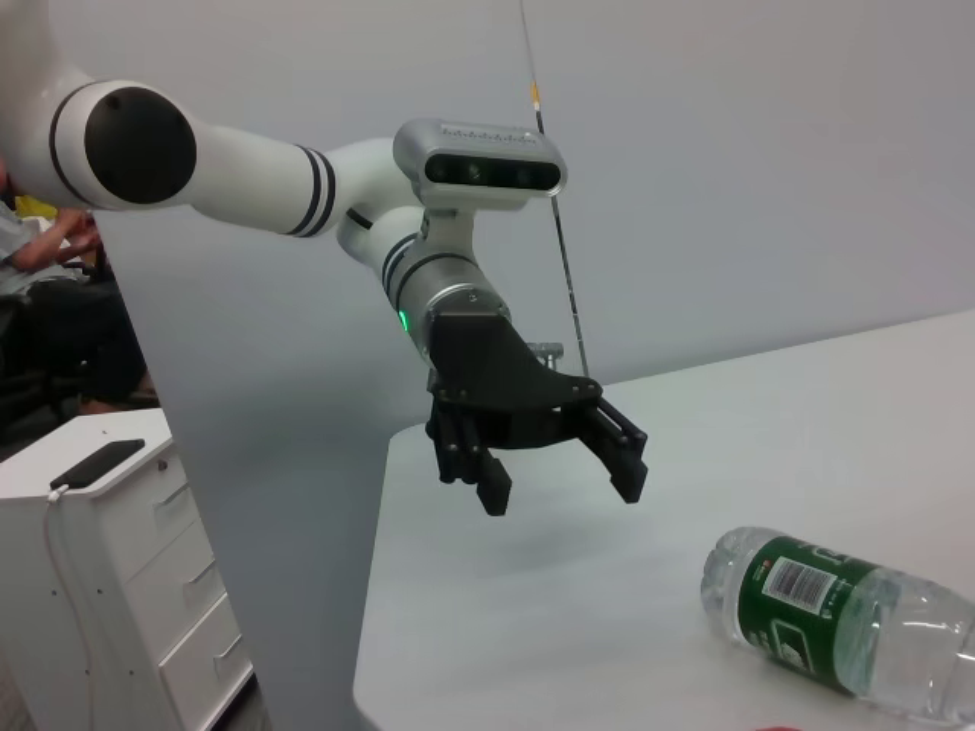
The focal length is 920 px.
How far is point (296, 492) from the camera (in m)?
0.909
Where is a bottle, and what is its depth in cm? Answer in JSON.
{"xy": [878, 632], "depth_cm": 41.6}
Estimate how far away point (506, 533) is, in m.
0.660
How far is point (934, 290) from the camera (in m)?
0.881
